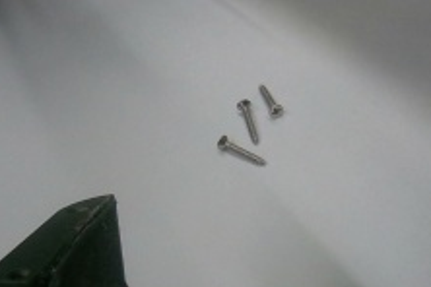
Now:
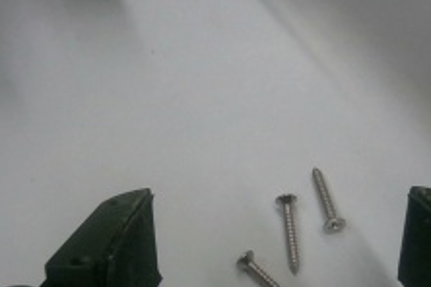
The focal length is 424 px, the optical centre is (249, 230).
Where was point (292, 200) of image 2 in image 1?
[248, 105]
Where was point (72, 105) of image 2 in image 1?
[92, 89]
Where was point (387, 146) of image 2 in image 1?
[305, 63]
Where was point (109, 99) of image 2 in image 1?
[117, 79]
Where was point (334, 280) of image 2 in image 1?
[281, 142]
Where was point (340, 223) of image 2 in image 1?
[280, 110]
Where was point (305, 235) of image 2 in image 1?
[260, 123]
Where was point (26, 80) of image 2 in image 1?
[55, 82]
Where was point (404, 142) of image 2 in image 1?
[316, 58]
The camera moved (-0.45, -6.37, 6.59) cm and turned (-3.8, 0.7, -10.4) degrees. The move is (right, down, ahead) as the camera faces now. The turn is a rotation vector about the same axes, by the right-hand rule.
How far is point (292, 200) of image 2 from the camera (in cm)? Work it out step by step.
Match in image 1: (248, 105)
Lens distortion: small
Corrected for the turn = (248, 105) rotated by (3.8, -0.7, 10.4) degrees = (268, 75)
Disparity in y = 75 - 200 = -125 px
Pixels from centre = 75 - 230 = -155 px
Depth = (focal length * move down - pixels from centre * move ahead) / disparity = (424 * (-6.37) - (-155) * 6.59) / (-125) = (-2700.88 - (-1021.45)) / (-125) = -1679.43 / (-125) = 13.4 cm
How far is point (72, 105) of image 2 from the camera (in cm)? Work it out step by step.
Match in image 1: (92, 89)
Lens distortion: small
Corrected for the turn = (92, 89) rotated by (3.8, -0.7, 10.4) degrees = (113, 29)
Disparity in y = 29 - 105 = -76 px
Pixels from centre = 29 - 230 = -201 px
Depth = (focal length * move down - pixels from centre * move ahead) / disparity = (424 * (-6.37) - (-201) * 6.59) / (-76) = (-2700.88 - (-1324.59)) / (-76) = -1376.29 / (-76) = 18.1 cm
